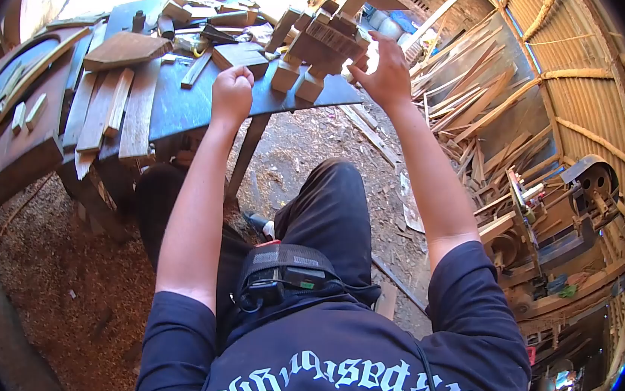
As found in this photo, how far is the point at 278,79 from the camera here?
1.440ft

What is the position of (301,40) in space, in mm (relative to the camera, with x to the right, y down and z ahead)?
(-20, -292, 365)

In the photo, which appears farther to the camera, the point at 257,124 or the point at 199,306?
the point at 257,124

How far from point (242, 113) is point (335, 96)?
31.3 centimetres

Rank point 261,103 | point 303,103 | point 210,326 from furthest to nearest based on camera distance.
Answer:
point 303,103
point 261,103
point 210,326

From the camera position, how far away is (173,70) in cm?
35.6

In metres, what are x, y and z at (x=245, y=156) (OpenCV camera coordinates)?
(-0.221, -0.129, 0.738)

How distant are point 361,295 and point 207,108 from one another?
1.601 ft

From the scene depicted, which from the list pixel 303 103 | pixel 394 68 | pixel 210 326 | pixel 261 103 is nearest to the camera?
pixel 210 326

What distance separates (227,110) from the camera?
30.7cm

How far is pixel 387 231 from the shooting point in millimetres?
1587

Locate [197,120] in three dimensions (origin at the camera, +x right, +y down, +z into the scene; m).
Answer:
(-0.191, -0.126, 0.336)

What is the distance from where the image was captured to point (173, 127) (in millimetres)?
309

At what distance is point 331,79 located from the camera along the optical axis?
59.4 centimetres

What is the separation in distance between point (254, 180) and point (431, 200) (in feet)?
3.186

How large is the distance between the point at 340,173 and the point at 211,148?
1.228ft

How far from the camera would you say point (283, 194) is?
1.263 m

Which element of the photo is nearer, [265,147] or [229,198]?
[229,198]

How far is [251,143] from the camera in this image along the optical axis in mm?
684

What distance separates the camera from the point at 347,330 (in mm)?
248

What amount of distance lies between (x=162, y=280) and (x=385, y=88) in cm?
44.0

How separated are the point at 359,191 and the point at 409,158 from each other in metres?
0.246
